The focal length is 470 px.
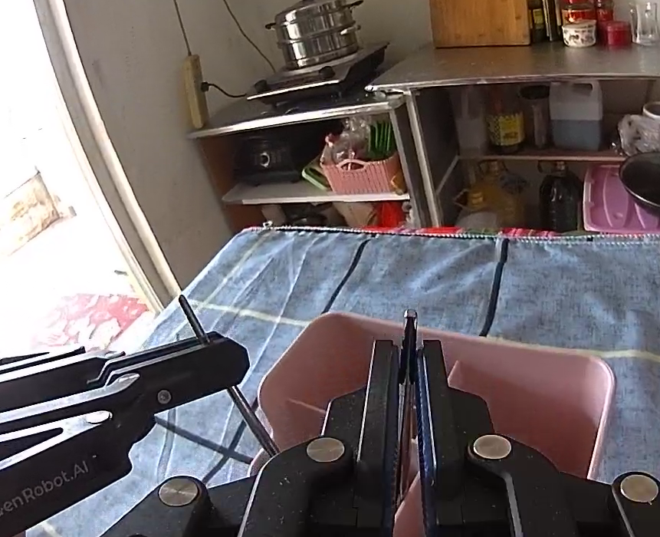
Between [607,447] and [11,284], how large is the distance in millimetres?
3507

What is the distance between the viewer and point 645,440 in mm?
245

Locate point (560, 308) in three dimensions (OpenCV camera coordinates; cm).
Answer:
(19.7, 3.6, 37.1)

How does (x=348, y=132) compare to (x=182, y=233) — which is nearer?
(x=348, y=132)

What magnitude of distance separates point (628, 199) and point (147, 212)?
1.392m

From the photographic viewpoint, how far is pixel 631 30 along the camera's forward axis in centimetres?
98.2

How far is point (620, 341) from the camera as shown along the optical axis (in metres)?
0.318

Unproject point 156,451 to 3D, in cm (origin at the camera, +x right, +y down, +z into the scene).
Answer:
(-15.6, 16.0, 37.5)

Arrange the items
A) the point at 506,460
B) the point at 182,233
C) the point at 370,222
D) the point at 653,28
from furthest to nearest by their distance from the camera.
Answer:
the point at 370,222 → the point at 182,233 → the point at 653,28 → the point at 506,460

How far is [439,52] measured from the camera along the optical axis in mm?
1293

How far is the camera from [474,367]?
0.671 feet

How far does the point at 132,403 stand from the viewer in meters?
0.136

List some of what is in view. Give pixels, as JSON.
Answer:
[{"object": "thin dark utensil", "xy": [409, 330]}]

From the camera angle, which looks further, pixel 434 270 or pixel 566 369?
pixel 434 270

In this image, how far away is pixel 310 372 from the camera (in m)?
0.235

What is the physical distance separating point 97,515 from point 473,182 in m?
1.404

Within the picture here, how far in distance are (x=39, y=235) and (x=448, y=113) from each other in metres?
3.491

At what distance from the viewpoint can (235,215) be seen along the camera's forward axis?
5.416 ft
